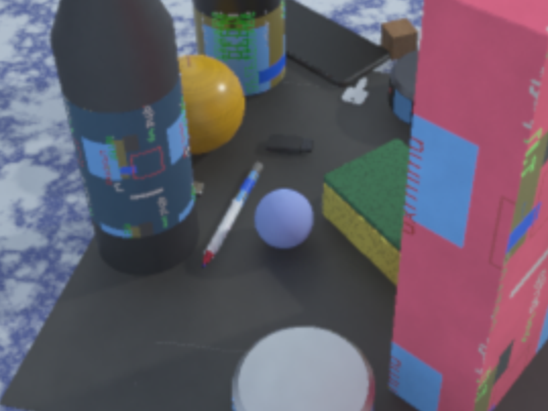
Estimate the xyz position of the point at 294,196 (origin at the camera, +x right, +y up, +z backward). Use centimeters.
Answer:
(1.5, 0.7, -62.6)

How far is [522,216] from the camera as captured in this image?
0.41 m

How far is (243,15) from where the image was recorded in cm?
71.0

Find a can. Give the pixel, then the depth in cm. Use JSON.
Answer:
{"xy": [304, 399], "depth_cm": 51.5}

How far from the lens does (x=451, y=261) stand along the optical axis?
17.44 inches

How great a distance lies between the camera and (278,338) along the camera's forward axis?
21.50 inches

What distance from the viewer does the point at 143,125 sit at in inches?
21.18

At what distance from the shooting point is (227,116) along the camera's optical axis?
68.4cm

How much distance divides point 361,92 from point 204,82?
16.6 centimetres

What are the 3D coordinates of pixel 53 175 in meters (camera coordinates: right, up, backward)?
(-0.179, 0.025, -0.711)

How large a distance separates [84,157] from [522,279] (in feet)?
0.94

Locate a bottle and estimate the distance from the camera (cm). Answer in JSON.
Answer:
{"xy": [121, 80], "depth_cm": 51.0}

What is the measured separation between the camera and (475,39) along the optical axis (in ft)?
1.15

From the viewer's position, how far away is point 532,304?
0.50 metres

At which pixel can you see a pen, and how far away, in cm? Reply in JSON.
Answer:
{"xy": [231, 214], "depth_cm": 66.2}
